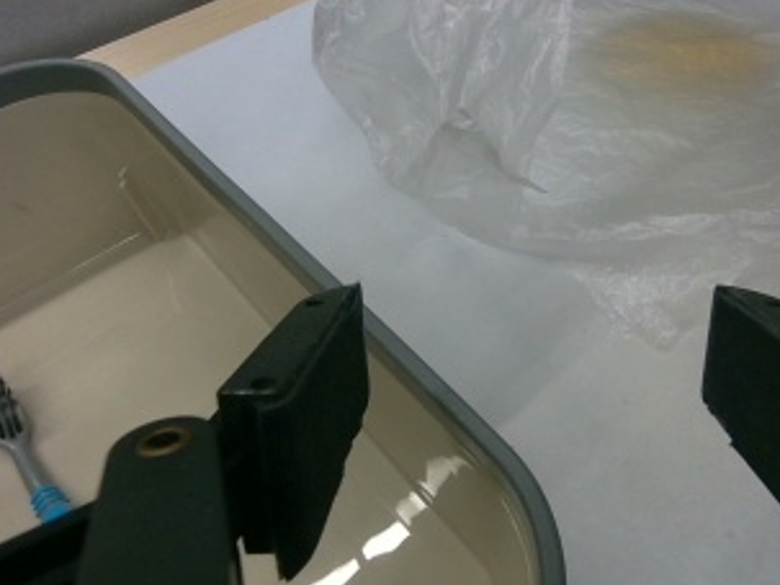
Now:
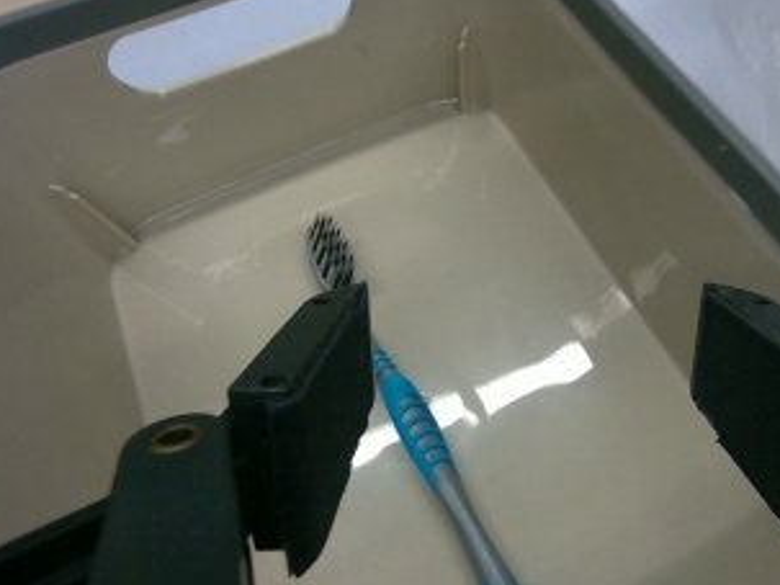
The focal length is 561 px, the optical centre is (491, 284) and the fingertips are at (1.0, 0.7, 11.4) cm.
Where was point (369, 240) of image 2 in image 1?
[47, 385]
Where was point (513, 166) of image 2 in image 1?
[210, 279]
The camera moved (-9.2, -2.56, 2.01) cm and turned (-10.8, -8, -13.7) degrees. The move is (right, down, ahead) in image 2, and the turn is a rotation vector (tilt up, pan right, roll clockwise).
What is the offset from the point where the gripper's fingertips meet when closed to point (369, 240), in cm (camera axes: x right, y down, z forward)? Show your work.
Match in image 1: (47, 385)
Lens distortion: small
Corrected for the turn = (47, 385) rotated by (10.8, 8, 13.7) degrees = (164, 186)
Shift in x = 164 − 369 = -205 px
Pixels from centre = 164 − 491 = -327 px
Depth = (focal length × move right − pixels from centre × move ahead) ÷ shift = (561 × (-9.2) − (-327) × 2.01) ÷ (-205) = (-5161.2 − (-657.27)) ÷ (-205) = -4503.93 ÷ (-205) = 22.0 cm
Right of the camera = (x − centre x) × depth ÷ focal length = (369 − 491) × 22.0 ÷ 561 = -4.8 cm
Down from the camera = (y − centre y) × depth ÷ focal length = (240 − 284) × 22.0 ÷ 561 = -1.7 cm
From the fingertips = (right, down, depth) − fingertips = (-4.8, -1.7, 22.0) − (1.0, 0.7, 11.4) = (-5.8, -2.4, 10.6) cm
Between the fingers? no
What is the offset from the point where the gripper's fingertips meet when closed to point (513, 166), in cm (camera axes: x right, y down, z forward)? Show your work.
Match in image 1: (210, 279)
Lens distortion: small
Corrected for the turn = (210, 279) rotated by (10.8, 8, 13.7) degrees = (316, 120)
Shift in x = 316 − 513 = -197 px
Pixels from centre = 316 − 491 = -175 px
Depth = (focal length × move right − pixels from centre × move ahead) ÷ shift = (561 × (-9.2) − (-175) × 2.01) ÷ (-197) = (-5161.2 − (-351.75)) ÷ (-197) = -4809.45 ÷ (-197) = 24.4 cm
Right of the camera = (x − centre x) × depth ÷ focal length = (513 − 491) × 24.4 ÷ 561 = 1.0 cm
Down from the camera = (y − centre y) × depth ÷ focal length = (166 − 284) × 24.4 ÷ 561 = -5.1 cm
From the fingertips = (right, down, depth) − fingertips = (1.0, -5.1, 24.4) − (1.0, 0.7, 11.4) = (0.0, -5.8, 13.0) cm
Between the fingers? no
